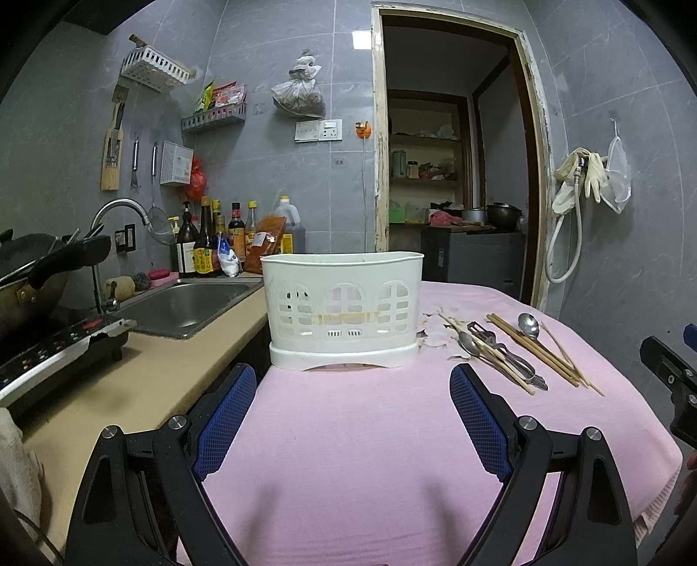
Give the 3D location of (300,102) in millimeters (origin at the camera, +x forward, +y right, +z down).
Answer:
(738, -171, -658)

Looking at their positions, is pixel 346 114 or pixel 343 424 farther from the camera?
pixel 346 114

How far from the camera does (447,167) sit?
6.655 ft

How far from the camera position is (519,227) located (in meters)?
1.277

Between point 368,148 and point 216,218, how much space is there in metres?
0.598

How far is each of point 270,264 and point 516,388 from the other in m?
0.308

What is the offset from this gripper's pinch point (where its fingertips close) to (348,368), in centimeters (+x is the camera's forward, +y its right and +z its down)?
(17.4, -0.1, 5.2)

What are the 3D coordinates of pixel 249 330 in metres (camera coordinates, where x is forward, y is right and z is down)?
(0.410, -0.162, 0.059)

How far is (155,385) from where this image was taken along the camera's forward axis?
0.766 ft

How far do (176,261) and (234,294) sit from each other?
1.219 feet

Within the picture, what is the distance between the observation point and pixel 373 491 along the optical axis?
0.466 ft

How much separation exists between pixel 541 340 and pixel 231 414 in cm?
42.5

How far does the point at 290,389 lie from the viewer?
0.262m

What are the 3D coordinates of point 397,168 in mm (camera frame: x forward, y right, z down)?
(2038, 395, -1046)

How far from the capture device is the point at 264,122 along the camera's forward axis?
2.743ft

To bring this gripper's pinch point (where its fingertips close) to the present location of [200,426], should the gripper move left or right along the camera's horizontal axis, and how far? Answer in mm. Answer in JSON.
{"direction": "left", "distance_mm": 47}

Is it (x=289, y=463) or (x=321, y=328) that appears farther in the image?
(x=321, y=328)

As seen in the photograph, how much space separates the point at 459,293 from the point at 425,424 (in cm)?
45.6

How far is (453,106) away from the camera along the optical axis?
1788 mm

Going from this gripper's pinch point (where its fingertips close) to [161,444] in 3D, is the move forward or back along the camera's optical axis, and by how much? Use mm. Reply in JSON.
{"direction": "back", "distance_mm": 76}

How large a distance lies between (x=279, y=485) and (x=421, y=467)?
102 mm

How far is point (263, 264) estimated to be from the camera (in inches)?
11.36

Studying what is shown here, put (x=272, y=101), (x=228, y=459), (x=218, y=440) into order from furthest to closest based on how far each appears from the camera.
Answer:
(x=272, y=101) > (x=228, y=459) > (x=218, y=440)

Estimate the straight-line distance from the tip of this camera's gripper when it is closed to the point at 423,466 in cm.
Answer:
11.0

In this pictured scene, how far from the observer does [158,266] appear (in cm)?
75.7

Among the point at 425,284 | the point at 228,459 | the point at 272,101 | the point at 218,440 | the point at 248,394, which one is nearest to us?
the point at 218,440

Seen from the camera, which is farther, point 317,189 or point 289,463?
point 317,189
